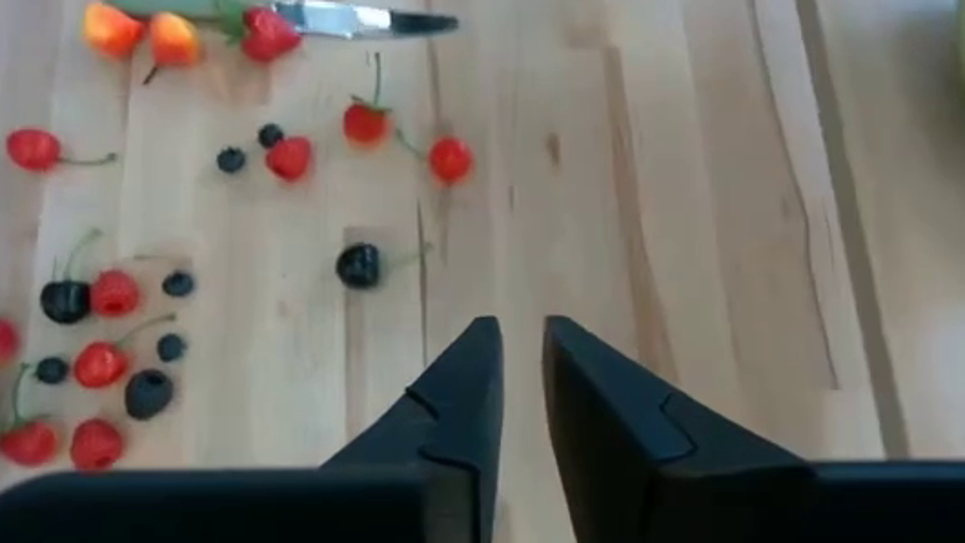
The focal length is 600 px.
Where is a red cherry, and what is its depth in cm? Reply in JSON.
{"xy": [450, 157], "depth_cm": 33.7}
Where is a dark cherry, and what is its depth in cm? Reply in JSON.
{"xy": [361, 259], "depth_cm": 32.4}
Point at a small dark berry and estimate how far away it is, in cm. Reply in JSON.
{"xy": [53, 367], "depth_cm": 31.5}
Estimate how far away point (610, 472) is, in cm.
7.6
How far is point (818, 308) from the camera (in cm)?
34.1
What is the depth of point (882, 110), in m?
0.211
